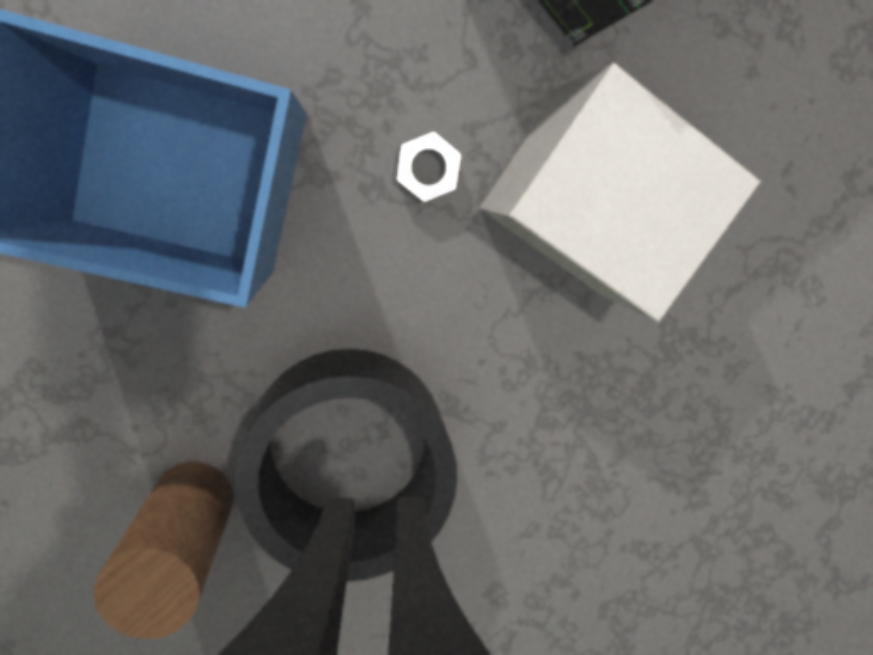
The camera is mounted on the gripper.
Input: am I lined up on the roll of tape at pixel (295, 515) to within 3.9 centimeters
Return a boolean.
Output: false
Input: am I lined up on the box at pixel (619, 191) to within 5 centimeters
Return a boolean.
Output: false
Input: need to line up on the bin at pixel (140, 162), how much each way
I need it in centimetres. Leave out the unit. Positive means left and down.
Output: [10.9, -8.2]
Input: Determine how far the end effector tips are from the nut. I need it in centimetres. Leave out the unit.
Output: 17.9
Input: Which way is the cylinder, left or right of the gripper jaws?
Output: left
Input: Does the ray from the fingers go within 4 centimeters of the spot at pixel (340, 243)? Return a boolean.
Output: false
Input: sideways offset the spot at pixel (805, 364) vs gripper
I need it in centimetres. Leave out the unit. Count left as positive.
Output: -21.6
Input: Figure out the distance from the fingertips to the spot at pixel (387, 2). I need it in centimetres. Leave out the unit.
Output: 22.8
